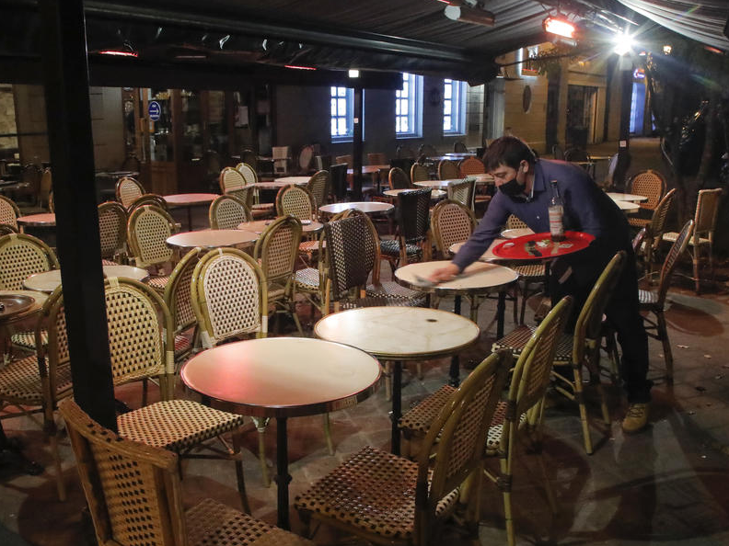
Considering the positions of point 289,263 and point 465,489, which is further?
point 289,263

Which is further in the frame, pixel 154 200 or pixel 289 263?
pixel 154 200

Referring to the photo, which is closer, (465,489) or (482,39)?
(465,489)

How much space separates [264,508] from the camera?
3.05 meters

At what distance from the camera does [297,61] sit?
6990 millimetres

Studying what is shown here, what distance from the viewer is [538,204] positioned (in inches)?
153

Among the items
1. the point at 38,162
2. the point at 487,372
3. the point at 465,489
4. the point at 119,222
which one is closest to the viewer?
the point at 487,372

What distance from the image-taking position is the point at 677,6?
5209 millimetres

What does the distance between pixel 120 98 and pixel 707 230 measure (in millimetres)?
11518

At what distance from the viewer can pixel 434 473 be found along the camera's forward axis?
1941 mm

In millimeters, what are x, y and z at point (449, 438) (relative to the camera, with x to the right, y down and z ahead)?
(236, 460, 1905)

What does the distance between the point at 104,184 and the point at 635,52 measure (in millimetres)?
9227

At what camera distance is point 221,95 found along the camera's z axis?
43.8 ft

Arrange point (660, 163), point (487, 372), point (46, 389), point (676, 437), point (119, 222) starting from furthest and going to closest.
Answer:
point (660, 163) → point (119, 222) → point (676, 437) → point (46, 389) → point (487, 372)

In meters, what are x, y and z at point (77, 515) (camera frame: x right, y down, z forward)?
(-1.25, 1.06, 3.00)

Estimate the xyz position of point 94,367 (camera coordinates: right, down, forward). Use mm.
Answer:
(-844, 295, 2165)

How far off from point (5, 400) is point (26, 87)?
11327mm

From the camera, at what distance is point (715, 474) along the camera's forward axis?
11.1ft

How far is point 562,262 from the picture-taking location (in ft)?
13.2

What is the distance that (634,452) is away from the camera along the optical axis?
3.60 m

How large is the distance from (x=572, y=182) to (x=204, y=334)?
211 cm

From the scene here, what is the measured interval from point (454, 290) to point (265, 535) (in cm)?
191

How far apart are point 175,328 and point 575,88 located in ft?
83.8
